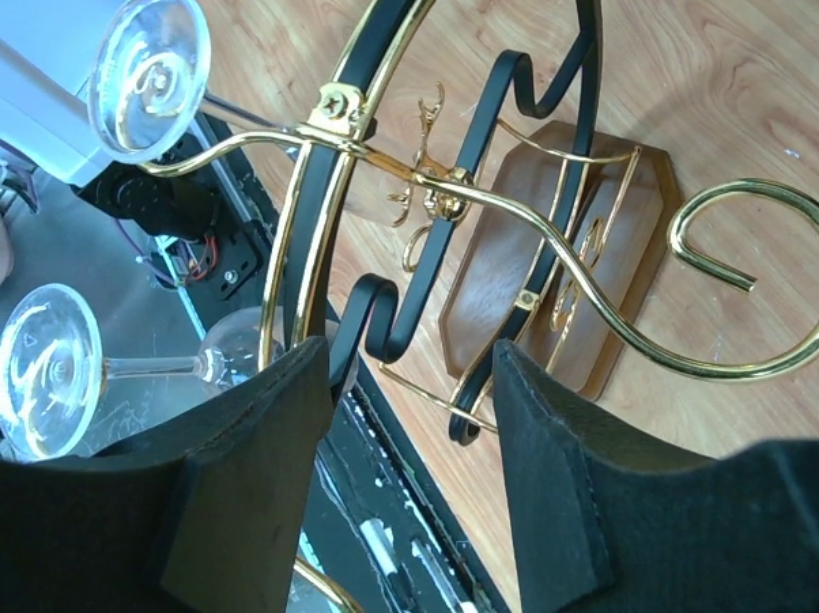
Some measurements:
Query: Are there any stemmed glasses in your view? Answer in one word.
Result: Yes
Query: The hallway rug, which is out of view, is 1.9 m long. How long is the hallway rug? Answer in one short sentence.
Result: The hallway rug is 1.9 m long.
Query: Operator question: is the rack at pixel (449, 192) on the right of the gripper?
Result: Yep
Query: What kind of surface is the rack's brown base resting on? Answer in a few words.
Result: A light wood-grain surface.
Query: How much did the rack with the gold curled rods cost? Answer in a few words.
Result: Can't tell from the photo.
